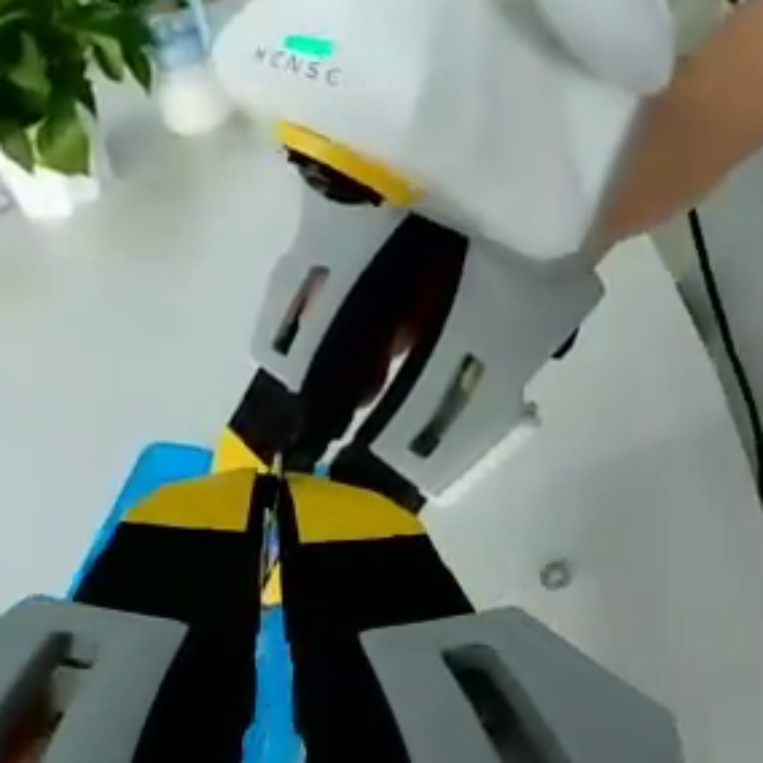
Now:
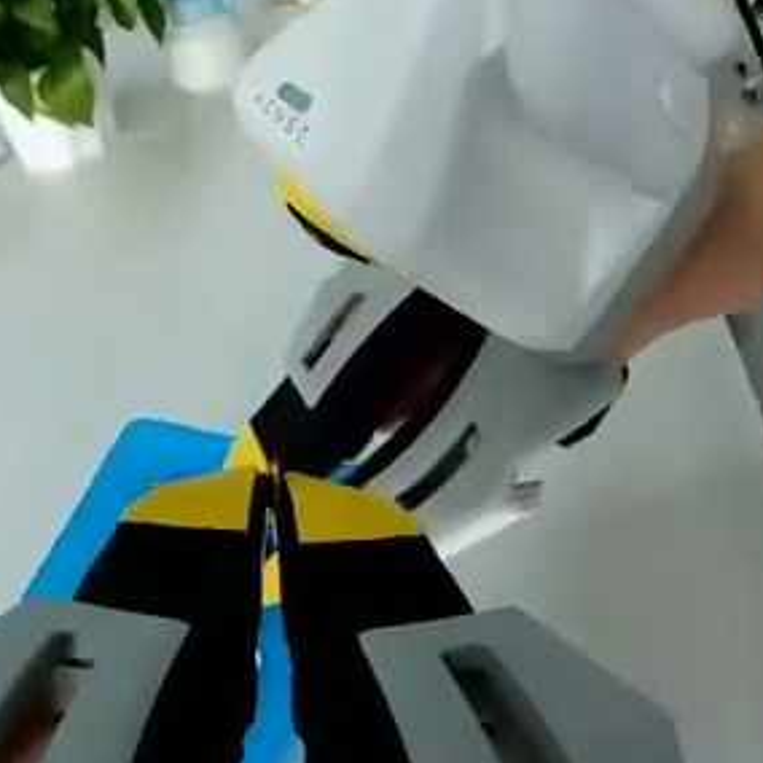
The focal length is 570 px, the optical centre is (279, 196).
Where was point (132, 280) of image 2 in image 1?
[138, 319]
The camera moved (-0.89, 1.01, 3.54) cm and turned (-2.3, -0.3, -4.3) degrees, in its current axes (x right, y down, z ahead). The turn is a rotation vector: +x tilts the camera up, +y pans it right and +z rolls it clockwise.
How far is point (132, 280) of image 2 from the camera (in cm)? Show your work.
Same point in image 1: (138, 319)
Lens distortion: small
Without the rotation = (138, 319) rotated by (2.3, 0.3, 4.3) degrees = (134, 284)
Parallax in y = 284 − 280 = 4 px, too small to triangulate
Depth ≈ 43.6 cm
